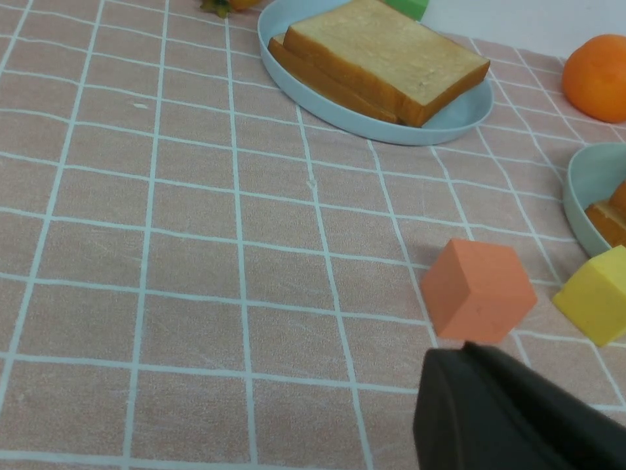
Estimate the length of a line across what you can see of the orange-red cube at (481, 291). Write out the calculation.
True size ~ 5.9 cm
Edges: (421, 286), (536, 296)
Size in the image = sqrt((536 - 421)**2 + (296 - 286)**2) = 115 px
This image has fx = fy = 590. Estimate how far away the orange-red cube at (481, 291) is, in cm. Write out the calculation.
Distance = focal length * true size / size in the image = 590 * 5.9 / 115 = 30.3 cm
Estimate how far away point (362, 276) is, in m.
0.351
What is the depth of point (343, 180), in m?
0.405
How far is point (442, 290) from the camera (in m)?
0.313
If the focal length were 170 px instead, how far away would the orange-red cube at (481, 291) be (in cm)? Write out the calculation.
Distance = focal length * true size / size in the image = 170 * 5.9 / 115 = 8.7 cm
